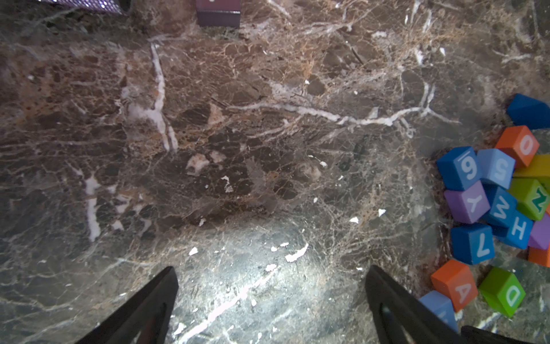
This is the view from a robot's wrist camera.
1. Which way, and how far, should the hand shift sideways to be centered on the block @ 453,281? No need to be exact. Say it as you would aloud.
Right by sixteen centimetres.
2. Distance from the jaw tips to the block @ 453,281 along the approach axis? No need to be exact. Say it as you would aloud.
Five centimetres.
3. In this camera frame, is the block @ 453,281 above or below where the gripper is pointing, i.e. should it move up or down?
Down.
